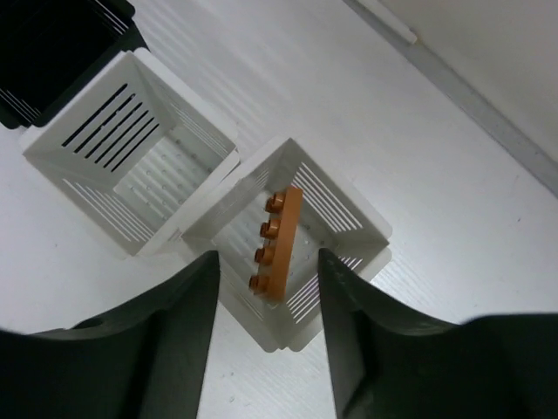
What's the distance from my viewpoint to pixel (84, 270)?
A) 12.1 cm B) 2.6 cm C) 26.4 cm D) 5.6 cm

C) 26.4 cm

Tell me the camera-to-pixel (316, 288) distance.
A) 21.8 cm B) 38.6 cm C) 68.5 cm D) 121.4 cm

A) 21.8 cm

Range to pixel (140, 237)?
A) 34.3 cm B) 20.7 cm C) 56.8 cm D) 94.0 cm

B) 20.7 cm

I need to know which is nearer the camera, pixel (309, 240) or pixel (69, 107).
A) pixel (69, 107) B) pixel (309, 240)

A) pixel (69, 107)

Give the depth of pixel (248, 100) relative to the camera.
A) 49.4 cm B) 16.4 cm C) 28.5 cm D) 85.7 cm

C) 28.5 cm

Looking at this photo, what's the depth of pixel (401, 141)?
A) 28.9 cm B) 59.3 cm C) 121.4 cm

A) 28.9 cm

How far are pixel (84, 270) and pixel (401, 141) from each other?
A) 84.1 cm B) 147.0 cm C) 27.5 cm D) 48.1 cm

C) 27.5 cm

